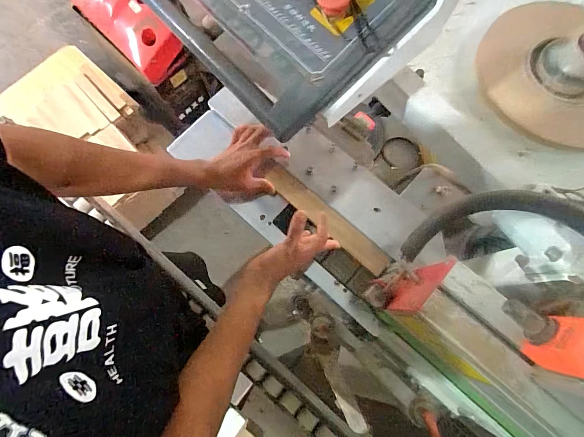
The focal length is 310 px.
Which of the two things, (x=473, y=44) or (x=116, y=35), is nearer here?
(x=473, y=44)

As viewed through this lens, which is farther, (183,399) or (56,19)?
(56,19)

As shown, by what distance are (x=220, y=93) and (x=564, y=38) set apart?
792mm

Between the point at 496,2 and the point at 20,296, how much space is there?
1.08m

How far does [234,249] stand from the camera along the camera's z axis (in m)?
1.56

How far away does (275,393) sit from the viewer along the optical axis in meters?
0.57

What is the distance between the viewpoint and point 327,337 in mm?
744

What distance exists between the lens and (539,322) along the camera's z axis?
31.4cm

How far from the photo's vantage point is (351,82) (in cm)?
37.3

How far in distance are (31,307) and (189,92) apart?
136.1 cm

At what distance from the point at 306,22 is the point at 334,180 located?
318mm

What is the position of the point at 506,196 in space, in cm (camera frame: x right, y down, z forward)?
(28.7, -3.0, 41.7)

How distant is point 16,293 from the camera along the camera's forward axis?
0.25 m

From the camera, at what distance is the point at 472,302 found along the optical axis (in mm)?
362

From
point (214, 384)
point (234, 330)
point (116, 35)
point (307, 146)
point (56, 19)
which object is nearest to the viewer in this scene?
point (214, 384)

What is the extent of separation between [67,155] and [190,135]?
0.89 metres

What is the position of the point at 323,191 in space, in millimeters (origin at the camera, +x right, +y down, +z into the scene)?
(65, -56, 638)

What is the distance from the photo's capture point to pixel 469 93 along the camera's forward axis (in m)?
0.72

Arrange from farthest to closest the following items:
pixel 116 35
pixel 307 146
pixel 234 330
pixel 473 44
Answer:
pixel 116 35, pixel 473 44, pixel 307 146, pixel 234 330

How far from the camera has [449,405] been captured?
0.70m

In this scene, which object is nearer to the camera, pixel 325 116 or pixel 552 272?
pixel 325 116

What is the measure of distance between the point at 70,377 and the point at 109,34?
4.890 ft

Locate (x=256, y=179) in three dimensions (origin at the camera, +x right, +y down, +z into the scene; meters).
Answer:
(-0.071, -0.078, 0.627)
